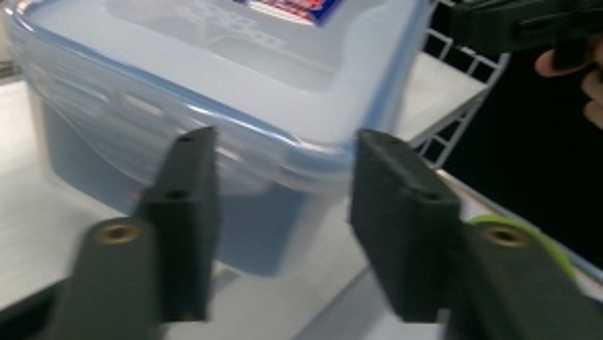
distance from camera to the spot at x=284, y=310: 37cm
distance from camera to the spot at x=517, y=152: 69cm
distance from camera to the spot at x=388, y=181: 9cm
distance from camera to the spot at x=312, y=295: 39cm
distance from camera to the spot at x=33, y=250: 36cm
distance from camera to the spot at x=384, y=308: 43cm
